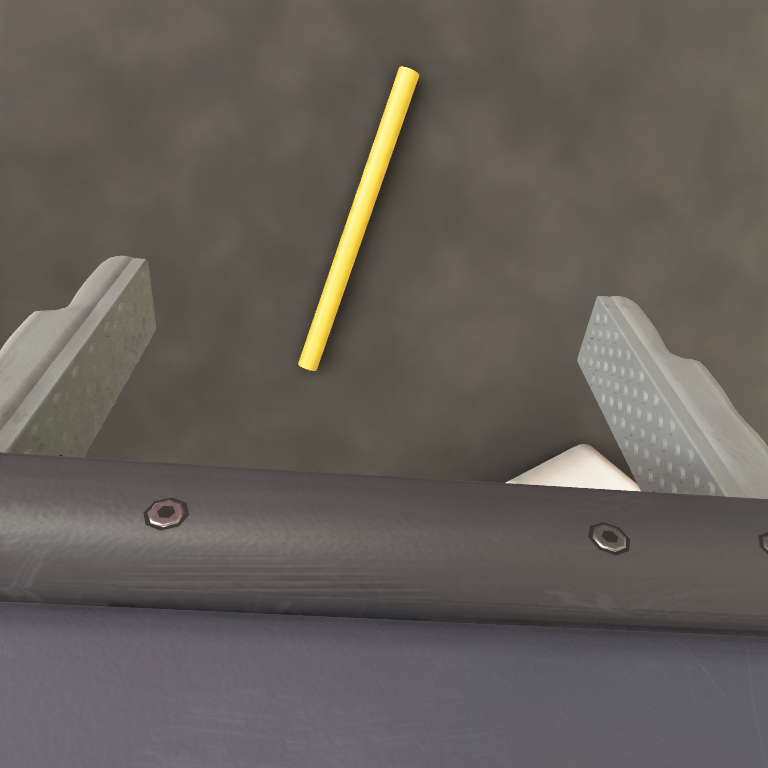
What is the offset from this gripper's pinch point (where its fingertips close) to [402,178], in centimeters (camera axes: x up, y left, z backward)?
(10.3, -1.3, -21.3)

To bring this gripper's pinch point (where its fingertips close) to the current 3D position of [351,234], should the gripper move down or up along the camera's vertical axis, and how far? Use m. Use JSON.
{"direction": "up", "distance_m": 0.069}

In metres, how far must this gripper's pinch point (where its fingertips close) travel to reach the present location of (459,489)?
0.091

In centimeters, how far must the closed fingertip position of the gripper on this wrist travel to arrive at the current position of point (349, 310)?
23.2

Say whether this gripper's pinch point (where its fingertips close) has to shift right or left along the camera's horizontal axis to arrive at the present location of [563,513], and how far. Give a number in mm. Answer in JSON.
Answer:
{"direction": "right", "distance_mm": 24}

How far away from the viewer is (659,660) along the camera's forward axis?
60 millimetres

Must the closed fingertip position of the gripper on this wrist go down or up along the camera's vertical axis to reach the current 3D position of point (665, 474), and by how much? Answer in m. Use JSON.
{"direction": "down", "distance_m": 0.036}

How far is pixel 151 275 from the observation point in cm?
37.7

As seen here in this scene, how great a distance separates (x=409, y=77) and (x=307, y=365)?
17.3 cm

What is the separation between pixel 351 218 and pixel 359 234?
0.010 m

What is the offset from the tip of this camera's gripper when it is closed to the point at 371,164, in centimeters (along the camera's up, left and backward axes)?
(10.7, 0.5, -20.0)

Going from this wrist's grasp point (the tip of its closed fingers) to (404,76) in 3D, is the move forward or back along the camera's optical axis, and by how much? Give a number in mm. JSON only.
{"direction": "forward", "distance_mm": 189}

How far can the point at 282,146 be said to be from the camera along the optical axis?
1.201ft

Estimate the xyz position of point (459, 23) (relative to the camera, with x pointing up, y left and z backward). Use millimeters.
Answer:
(204, -43, -359)

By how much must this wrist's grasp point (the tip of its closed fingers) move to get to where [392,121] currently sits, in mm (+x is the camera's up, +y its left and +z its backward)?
(129, -7, -194)

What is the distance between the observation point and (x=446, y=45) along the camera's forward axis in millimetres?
361

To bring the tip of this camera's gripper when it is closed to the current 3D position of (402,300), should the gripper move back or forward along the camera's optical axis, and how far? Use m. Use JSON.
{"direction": "forward", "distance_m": 0.231}

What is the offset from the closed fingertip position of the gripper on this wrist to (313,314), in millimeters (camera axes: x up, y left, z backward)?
(24, 41, -228)

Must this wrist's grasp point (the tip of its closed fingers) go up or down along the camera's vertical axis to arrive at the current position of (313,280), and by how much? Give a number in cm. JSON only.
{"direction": "up", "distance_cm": 4.4}
